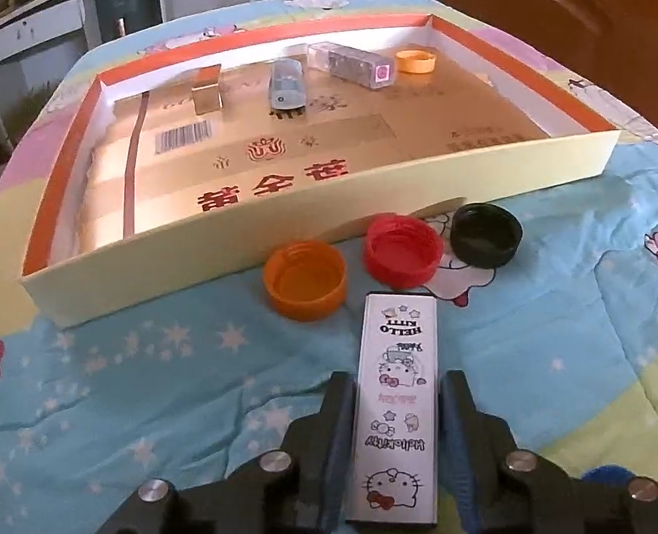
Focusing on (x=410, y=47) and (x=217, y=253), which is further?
(x=410, y=47)

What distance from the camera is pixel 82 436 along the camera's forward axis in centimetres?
11.7

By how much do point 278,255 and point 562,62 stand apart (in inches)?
28.29

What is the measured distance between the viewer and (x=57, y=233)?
6.44 inches

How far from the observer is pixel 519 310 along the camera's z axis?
0.143 m

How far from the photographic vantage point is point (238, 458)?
0.115 meters

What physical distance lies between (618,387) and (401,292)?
3.60 inches

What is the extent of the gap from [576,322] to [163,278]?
163mm

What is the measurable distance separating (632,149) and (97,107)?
0.399m

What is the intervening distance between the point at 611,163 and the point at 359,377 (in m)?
0.219

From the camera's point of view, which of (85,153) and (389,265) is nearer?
(389,265)

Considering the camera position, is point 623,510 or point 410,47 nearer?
point 623,510

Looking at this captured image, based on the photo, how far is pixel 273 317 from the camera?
14.8cm

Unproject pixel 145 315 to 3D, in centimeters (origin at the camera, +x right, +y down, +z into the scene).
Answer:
(-7.4, 1.8, 15.1)

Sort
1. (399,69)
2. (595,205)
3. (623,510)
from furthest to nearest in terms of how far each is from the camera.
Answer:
(399,69) > (595,205) > (623,510)

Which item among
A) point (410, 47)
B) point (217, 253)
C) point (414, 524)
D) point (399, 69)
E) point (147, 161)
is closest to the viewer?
point (414, 524)

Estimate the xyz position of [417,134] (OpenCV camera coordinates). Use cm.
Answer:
(4.9, -7.6, 22.1)

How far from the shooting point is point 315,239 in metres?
0.164

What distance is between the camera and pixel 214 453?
0.116 m

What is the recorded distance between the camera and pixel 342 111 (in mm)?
238

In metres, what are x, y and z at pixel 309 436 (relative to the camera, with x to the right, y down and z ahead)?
(-0.006, 0.040, 0.091)

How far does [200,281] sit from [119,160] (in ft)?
0.396

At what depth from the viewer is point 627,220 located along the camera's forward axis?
17.2 cm
